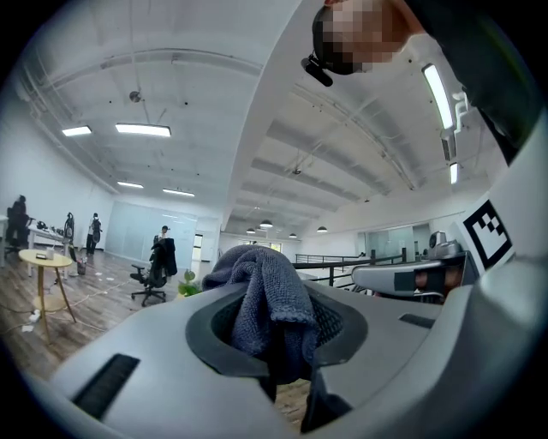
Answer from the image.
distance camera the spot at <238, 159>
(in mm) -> Roughly 1427 millimeters from the viewpoint.
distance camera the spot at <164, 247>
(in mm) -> Roughly 1714 millimeters from the viewpoint.
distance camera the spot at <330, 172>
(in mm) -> Roughly 3938 millimeters from the viewpoint.
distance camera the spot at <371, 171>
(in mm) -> Roughly 3396 millimeters from the viewpoint.
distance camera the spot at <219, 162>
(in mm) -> Roughly 3620 millimeters from the viewpoint.
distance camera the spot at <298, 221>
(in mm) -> Roughly 7510 millimeters from the viewpoint.
